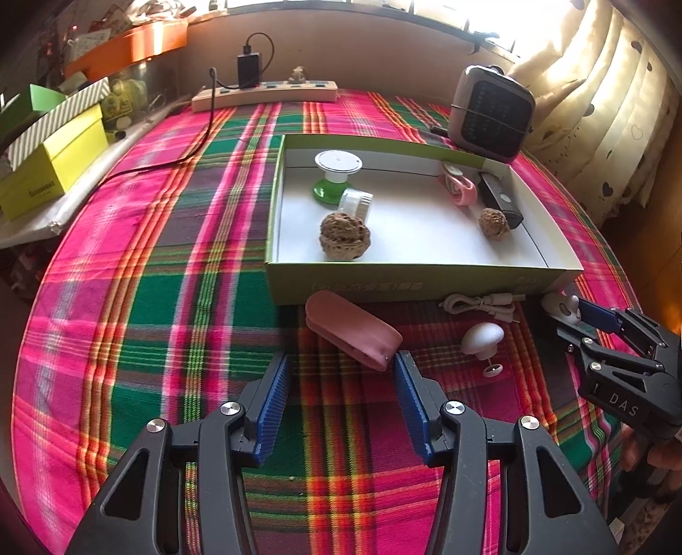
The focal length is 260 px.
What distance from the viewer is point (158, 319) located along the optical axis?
0.129 metres

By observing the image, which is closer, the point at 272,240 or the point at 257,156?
the point at 272,240

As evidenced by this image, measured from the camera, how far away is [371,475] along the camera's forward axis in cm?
9.9

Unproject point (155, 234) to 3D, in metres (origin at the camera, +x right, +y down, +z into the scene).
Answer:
(-0.144, -0.043, 0.164)

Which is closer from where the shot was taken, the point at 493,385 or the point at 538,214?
the point at 493,385

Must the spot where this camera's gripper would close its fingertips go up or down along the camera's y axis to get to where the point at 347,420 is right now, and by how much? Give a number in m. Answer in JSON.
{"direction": "down", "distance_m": 0.026}

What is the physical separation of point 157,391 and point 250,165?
205 millimetres

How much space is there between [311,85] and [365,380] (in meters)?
0.451

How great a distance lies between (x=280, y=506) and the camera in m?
0.086

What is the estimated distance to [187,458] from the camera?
61 millimetres

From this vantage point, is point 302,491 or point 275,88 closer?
point 302,491

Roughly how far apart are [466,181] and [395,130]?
160mm

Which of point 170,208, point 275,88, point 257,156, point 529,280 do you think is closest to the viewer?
point 529,280

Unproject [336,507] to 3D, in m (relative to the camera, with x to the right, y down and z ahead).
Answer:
(-0.002, 0.098, 0.089)

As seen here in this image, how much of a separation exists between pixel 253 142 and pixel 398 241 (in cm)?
19.9

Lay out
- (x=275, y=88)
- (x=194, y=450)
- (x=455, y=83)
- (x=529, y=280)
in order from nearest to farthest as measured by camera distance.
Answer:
(x=194, y=450) → (x=529, y=280) → (x=275, y=88) → (x=455, y=83)

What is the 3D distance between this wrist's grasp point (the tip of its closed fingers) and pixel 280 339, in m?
0.033

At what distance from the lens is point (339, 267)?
0.381 feet

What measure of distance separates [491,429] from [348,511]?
74 mm

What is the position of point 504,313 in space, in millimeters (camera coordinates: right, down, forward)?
(108, 15, 149)

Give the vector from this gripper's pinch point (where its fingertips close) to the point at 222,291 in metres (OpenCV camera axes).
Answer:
(-0.069, -0.034, 0.014)

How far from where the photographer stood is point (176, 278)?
0.145 meters

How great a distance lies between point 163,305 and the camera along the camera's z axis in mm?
134

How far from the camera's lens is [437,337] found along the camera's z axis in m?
0.143

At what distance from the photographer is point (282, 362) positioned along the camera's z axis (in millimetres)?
110

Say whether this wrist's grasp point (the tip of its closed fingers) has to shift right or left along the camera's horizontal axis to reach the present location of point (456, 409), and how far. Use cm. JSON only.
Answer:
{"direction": "right", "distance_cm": 3.9}

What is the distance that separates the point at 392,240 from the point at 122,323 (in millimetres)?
190
